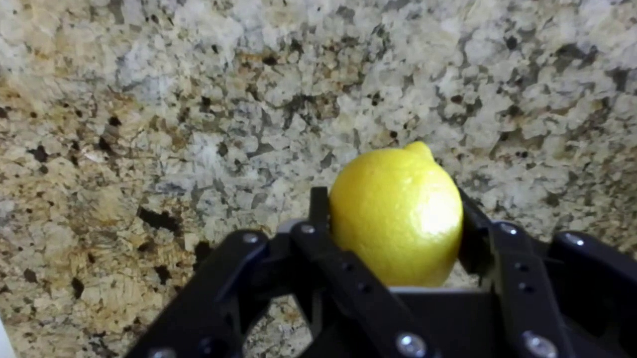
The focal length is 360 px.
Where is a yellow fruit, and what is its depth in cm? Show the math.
Pixel: (394, 195)
Endpoints: (330, 214), (462, 214)
Size in the image = 462 - 330 = 132 px
Actual size ~ 5.2 cm
Distance from the camera = focal length * actual size / size in the image = 360 * 5.2 / 132 = 14.2 cm
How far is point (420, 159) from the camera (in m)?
0.150
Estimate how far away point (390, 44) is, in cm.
20.5
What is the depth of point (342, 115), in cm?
21.9
